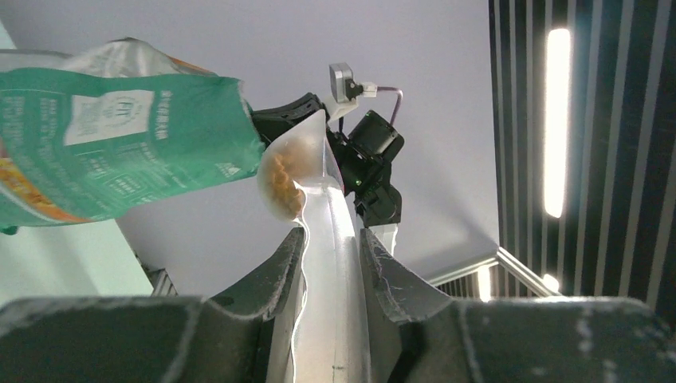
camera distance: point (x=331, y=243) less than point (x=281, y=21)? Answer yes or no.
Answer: yes
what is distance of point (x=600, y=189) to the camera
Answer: 79.5in
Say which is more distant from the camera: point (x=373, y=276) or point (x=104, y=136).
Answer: point (x=104, y=136)
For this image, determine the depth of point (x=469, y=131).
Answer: 36.1in
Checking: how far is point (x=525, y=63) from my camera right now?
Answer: 89.9in
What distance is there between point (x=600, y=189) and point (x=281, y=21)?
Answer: 84.5in
